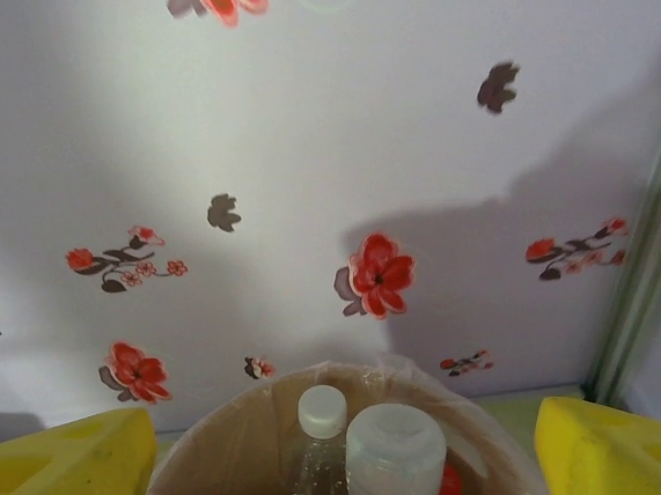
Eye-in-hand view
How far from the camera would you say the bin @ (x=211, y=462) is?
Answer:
0.303 meters
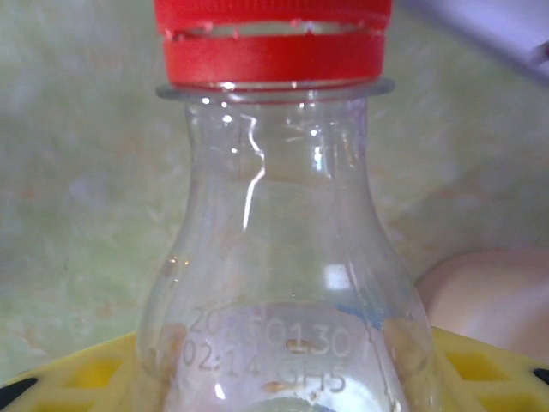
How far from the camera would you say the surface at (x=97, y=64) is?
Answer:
0.300 meters
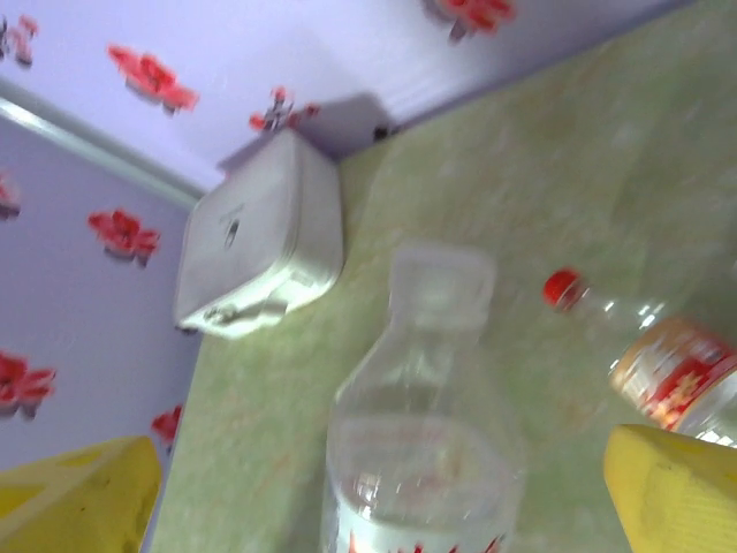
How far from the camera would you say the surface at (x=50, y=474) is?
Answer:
0.074 meters
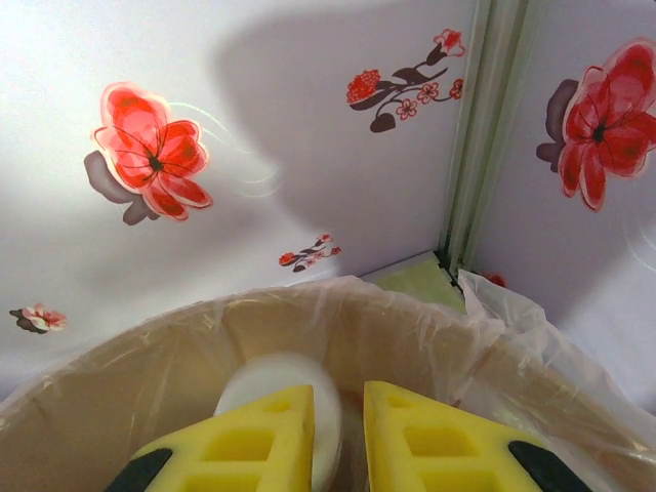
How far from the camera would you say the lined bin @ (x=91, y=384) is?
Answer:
0.136 meters
